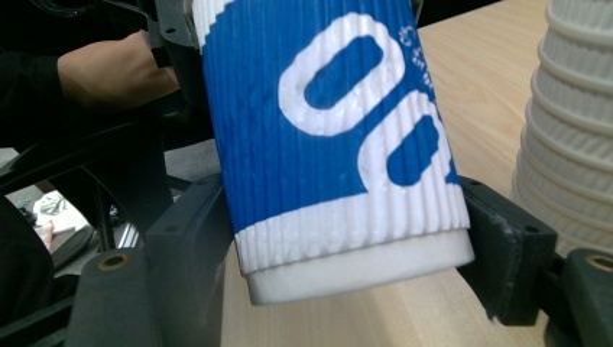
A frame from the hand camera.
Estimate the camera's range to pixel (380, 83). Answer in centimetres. 6.2 cm
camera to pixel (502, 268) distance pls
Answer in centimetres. 6.9 cm
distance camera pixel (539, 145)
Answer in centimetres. 13.7 cm
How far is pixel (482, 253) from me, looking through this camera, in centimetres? 7.4 cm
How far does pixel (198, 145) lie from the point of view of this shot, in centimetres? 168.9 cm
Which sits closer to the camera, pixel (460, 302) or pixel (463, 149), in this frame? pixel (460, 302)
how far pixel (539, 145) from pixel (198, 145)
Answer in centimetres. 169.9 cm
